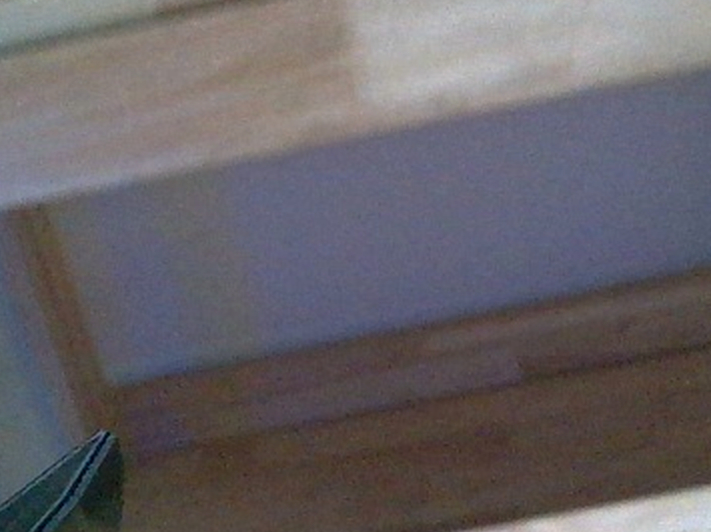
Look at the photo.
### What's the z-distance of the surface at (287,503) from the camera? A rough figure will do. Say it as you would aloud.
five hundred nineteen millimetres

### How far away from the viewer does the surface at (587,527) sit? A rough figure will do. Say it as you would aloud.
four hundred thirty-five millimetres

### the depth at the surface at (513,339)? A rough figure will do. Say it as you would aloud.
five hundred ninety-seven millimetres

